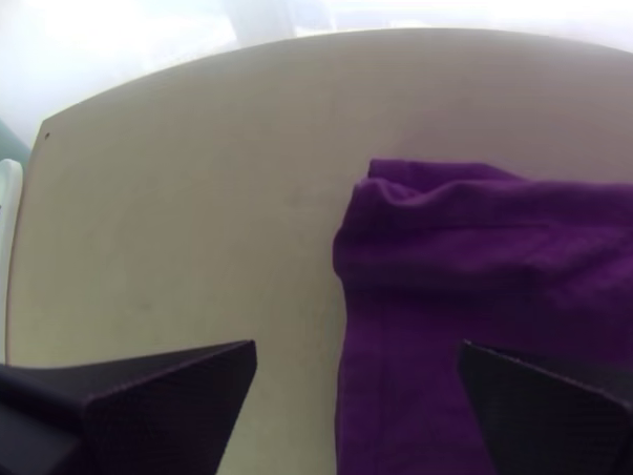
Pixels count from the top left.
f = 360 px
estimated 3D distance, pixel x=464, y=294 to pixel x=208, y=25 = 45.5 centimeters.
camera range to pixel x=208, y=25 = 40.4 centimeters.
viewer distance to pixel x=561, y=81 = 20.1 centimeters.
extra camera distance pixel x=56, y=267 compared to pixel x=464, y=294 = 9.5 centimeters.
